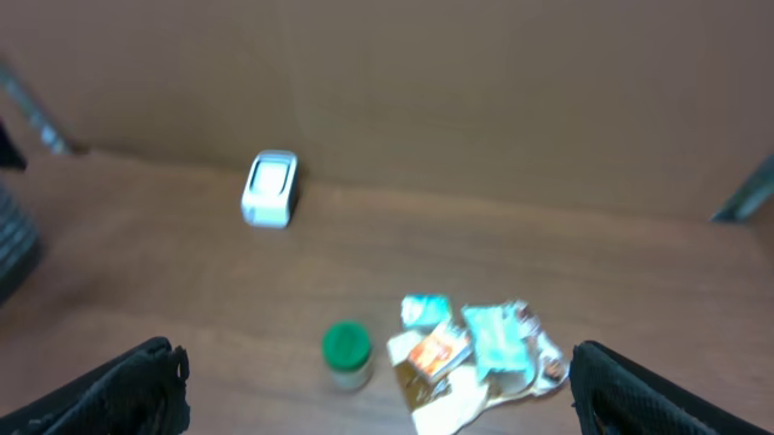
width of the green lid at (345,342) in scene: 6.3 cm.
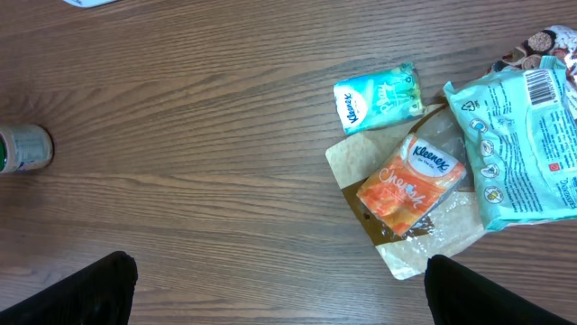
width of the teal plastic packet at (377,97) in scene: 4.8 cm.
